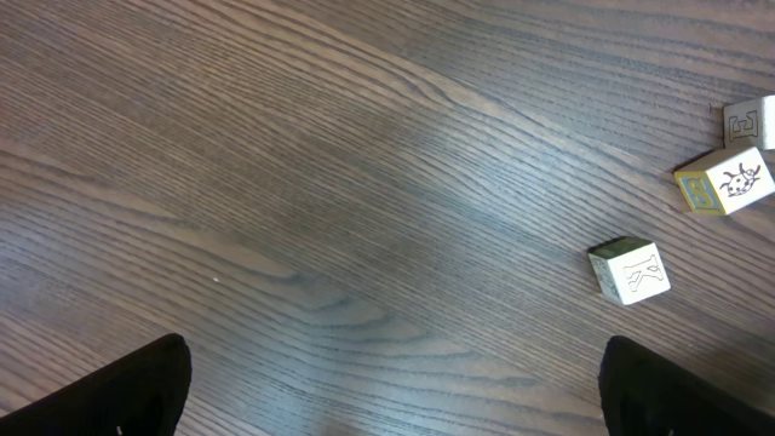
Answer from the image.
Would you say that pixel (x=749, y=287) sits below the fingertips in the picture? no
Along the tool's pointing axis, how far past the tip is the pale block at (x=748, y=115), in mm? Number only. 165
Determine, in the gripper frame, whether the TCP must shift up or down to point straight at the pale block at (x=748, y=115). up
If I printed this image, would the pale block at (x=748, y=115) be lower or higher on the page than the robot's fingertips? higher
